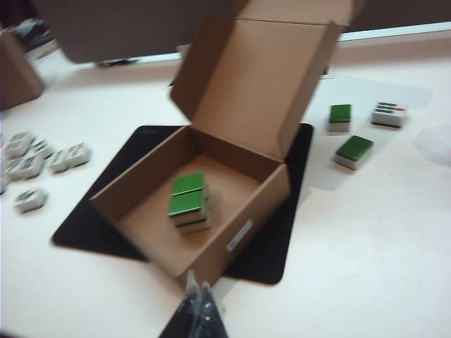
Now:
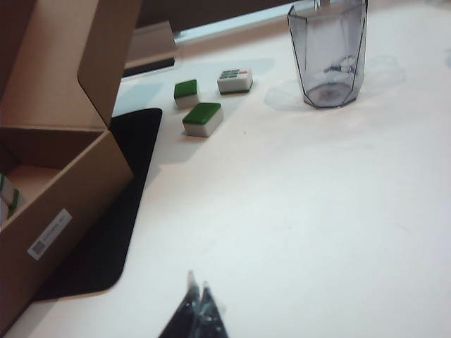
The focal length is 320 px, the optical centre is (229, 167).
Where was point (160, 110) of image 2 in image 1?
[312, 127]
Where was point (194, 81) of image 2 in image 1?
[349, 106]
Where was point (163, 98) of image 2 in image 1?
[314, 112]
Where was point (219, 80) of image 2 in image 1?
[374, 112]
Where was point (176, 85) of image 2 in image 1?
[331, 107]
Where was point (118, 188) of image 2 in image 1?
[279, 203]
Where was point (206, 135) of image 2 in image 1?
[353, 168]
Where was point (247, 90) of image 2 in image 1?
[400, 126]
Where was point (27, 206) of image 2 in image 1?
[233, 219]
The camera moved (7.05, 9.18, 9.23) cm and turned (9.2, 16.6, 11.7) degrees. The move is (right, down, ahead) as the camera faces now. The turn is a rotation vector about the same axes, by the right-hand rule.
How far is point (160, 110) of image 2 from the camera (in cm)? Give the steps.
Same point in image 1: (312, 127)
Lens distortion: small
Corrected for the turn = (312, 127) rotated by (-9.2, -16.6, -11.7) degrees = (213, 173)
Disparity in y = 173 − 110 = 63 px
Pixels from centre = 173 − 167 = 6 px
Depth = (focal length × move down − pixels from centre × move ahead) / disparity = (320 × 9.18 − 6 × 9.23) / 63 = (2937.6 − 55.38) / 63 = 2882.22 / 63 = 45.7 cm
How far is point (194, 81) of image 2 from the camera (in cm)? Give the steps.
Same point in image 1: (349, 106)
Lens distortion: small
Corrected for the turn = (349, 106) rotated by (-9.2, -16.6, -11.7) degrees = (242, 148)
Disparity in y = 148 − 81 = 67 px
Pixels from centre = 148 − 167 = -19 px
Depth = (focal length × move down − pixels from centre × move ahead) / disparity = (320 × 9.18 − (-19) × 9.23) / 67 = (2937.6 − (-175.37)) / 67 = 3112.97 / 67 = 46.5 cm
